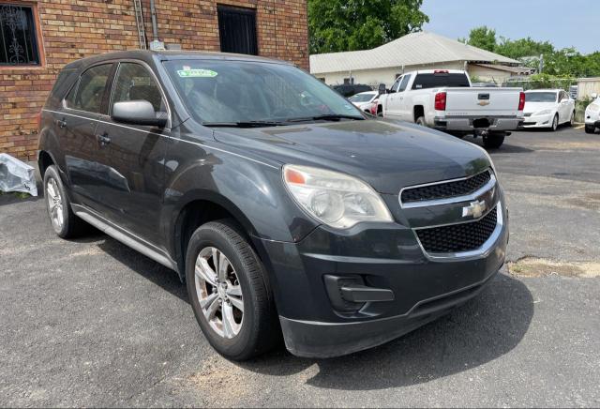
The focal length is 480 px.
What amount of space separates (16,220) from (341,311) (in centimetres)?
505

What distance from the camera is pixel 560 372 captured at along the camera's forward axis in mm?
2600

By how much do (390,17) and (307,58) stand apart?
148 feet

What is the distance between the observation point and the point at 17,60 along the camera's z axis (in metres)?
8.37

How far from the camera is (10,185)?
703 cm

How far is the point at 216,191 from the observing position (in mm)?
2605

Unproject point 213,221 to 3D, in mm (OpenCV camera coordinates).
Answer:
(-492, 98, 2752)

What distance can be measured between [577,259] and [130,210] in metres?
3.79

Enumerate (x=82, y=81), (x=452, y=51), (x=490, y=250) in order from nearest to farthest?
(x=490, y=250) → (x=82, y=81) → (x=452, y=51)

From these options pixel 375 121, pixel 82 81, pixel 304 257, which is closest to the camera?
pixel 304 257

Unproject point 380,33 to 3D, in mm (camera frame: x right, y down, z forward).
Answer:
(8706, -18582, 52656)

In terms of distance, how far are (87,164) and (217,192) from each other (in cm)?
199

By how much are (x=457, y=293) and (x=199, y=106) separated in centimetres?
197

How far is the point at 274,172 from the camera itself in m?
2.43

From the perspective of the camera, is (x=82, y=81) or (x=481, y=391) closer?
(x=481, y=391)

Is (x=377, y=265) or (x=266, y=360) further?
(x=266, y=360)

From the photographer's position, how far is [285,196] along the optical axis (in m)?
2.35

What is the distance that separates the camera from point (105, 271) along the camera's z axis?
165 inches

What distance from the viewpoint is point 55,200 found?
16.5 ft

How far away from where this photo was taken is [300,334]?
7.77ft

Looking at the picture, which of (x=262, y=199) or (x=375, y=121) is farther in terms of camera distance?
(x=375, y=121)

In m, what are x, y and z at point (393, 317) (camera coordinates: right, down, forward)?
(0.46, 0.55, 2.37)

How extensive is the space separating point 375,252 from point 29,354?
217 centimetres
